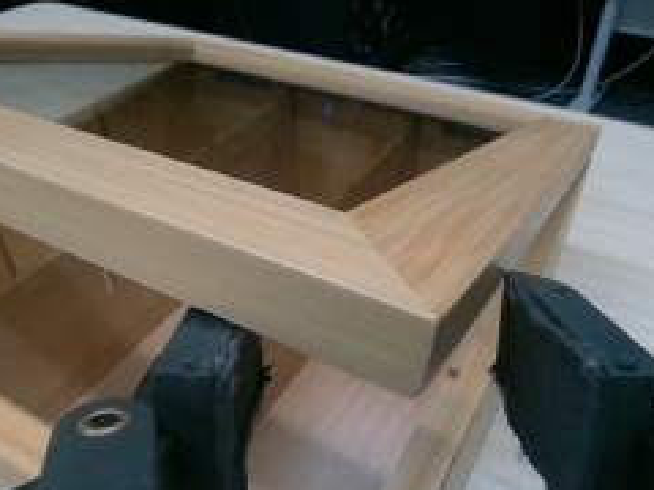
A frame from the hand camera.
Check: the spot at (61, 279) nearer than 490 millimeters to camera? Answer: yep
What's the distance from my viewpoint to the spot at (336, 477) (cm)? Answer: 21.4
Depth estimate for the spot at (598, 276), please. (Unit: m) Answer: 0.311
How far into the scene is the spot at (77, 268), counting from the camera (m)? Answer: 0.214
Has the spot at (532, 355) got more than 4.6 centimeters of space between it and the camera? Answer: yep
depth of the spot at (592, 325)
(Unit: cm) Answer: 7.8
